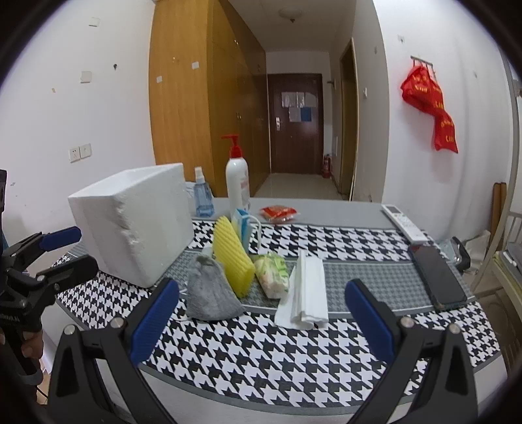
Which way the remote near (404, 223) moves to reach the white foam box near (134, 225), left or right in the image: left.
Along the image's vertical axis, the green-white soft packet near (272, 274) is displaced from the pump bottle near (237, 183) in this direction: down.
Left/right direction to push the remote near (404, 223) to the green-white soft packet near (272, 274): left.
